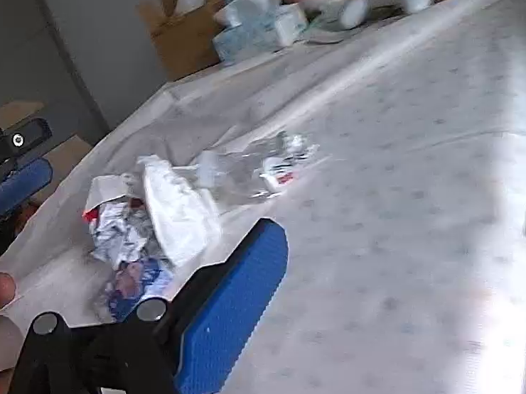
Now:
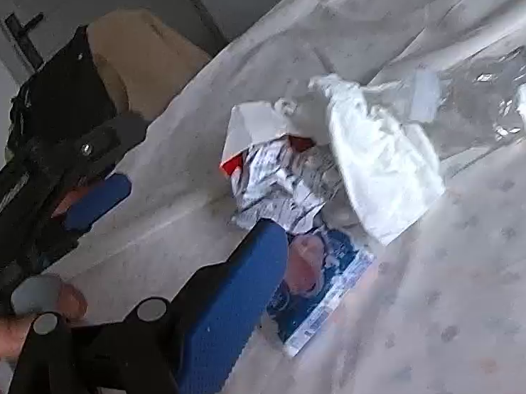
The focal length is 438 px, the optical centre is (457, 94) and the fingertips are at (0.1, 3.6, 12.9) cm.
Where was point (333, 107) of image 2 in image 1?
[146, 175]
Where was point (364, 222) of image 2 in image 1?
[165, 250]
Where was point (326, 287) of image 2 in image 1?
[142, 292]
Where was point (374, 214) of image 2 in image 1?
[172, 245]
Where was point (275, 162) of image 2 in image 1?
[118, 214]
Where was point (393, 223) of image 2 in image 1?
[184, 252]
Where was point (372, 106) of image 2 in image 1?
[175, 176]
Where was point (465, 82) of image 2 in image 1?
[235, 159]
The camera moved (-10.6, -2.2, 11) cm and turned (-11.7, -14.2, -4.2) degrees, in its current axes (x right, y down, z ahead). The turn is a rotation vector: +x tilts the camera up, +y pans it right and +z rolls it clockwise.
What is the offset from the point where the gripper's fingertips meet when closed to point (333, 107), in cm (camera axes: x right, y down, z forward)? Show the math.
In image 1: (146, 175)
Lens distortion: too large to triangulate
Depth by eye ≈ 23.7 cm
Right of the camera ≈ -6.9 cm
Down from the camera ≈ 0.7 cm
Offset = (right, down, depth) - fingertips = (-6.9, 0.7, 23.7) - (0.1, 3.6, 12.9) = (-7.0, -2.9, 10.8) cm
Between the fingers? no
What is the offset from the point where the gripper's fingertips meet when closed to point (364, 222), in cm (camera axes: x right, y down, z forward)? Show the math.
In image 1: (165, 250)
Lens distortion: too large to triangulate
Depth by eye ≈ 21.5 cm
Right of the camera ≈ -4.8 cm
Down from the camera ≈ 6.5 cm
Offset = (right, down, depth) - fingertips = (-4.8, 6.5, 21.5) - (0.1, 3.6, 12.9) = (-4.9, 2.9, 8.6) cm
Between the fingers? no
